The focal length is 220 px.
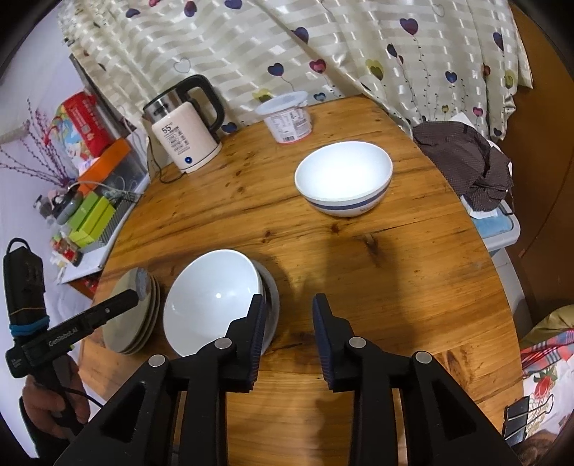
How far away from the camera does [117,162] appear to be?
618mm

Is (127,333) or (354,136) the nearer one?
(127,333)

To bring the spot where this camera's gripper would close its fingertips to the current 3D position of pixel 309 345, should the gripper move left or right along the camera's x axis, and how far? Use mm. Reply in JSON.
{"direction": "right", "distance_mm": 20}

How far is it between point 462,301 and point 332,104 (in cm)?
57.3

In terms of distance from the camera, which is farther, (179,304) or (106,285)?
(106,285)

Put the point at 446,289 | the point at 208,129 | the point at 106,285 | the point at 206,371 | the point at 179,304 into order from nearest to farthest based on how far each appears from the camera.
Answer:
the point at 206,371, the point at 446,289, the point at 179,304, the point at 106,285, the point at 208,129

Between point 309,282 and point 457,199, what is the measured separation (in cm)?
21.6

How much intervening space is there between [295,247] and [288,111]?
0.277m

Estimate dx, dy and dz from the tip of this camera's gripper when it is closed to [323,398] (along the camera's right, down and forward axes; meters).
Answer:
(0.031, 0.097, 0.025)

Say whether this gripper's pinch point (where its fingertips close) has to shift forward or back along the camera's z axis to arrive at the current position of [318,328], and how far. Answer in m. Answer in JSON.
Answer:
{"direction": "back", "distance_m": 0.037}

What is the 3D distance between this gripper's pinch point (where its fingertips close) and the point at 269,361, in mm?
101

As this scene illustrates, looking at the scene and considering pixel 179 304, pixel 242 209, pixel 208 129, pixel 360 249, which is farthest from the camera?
pixel 208 129

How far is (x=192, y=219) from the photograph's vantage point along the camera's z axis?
1.283ft

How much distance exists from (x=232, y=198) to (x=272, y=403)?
1.064 feet

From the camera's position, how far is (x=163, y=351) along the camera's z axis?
0.239 meters

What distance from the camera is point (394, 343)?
161mm

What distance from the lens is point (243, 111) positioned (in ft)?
1.887

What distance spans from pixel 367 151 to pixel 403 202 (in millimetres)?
77

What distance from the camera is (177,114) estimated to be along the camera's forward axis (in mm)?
428

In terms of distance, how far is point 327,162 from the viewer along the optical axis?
0.864 ft

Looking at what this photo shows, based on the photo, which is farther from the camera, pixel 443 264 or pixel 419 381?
pixel 443 264

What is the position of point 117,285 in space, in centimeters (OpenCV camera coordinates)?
(-31.1, 7.8, 31.2)

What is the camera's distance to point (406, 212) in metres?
0.235

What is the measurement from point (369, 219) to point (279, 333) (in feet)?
0.538

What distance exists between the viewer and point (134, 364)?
0.239 meters

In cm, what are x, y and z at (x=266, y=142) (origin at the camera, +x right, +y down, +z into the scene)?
(-4.7, -24.1, 48.3)

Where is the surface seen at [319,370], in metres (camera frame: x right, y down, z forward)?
(0.029, 0.113, 0.171)
